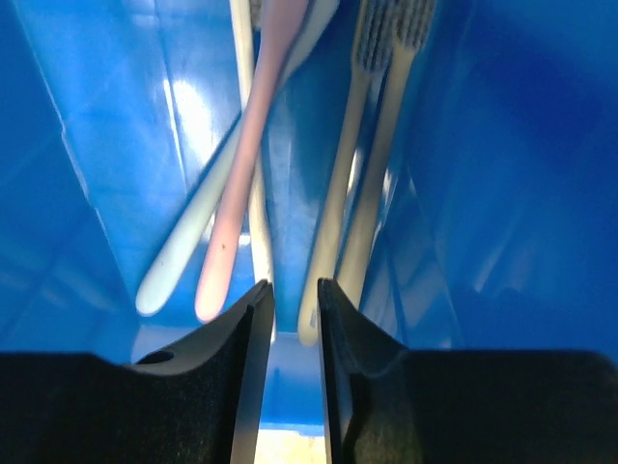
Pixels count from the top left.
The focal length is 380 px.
> distance camera point (x=502, y=294)
Answer in cm. Round it.
8 centimeters.
> Which one is more distant from the lens: point (x=55, y=233) or point (x=248, y=39)?
Point (x=55, y=233).
> In terms of distance to the camera, which is greater: point (x=258, y=390) or point (x=504, y=266)?
Point (x=258, y=390).
> What distance separates point (x=428, y=179) from the camera? Answer in cm. Round it.
12 centimeters.
> If I'm looking through this camera, how far away is point (x=18, y=210)? Answer in cm. Round it.
12 centimeters.
